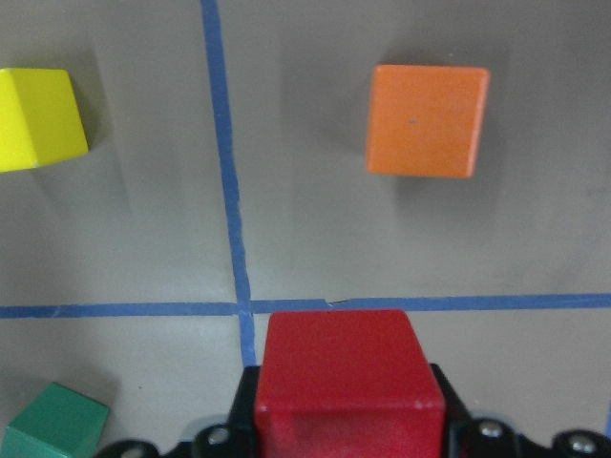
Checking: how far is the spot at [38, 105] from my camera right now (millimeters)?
Approx. 229 millimeters.
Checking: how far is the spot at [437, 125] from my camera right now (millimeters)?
Approx. 199 millimeters.
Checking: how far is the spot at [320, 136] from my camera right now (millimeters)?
Approx. 255 millimeters.
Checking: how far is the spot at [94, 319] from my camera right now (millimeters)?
Approx. 312 millimeters.
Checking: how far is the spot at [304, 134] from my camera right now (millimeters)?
Approx. 256 millimeters.
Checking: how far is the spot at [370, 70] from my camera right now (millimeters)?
Approx. 241 millimeters.
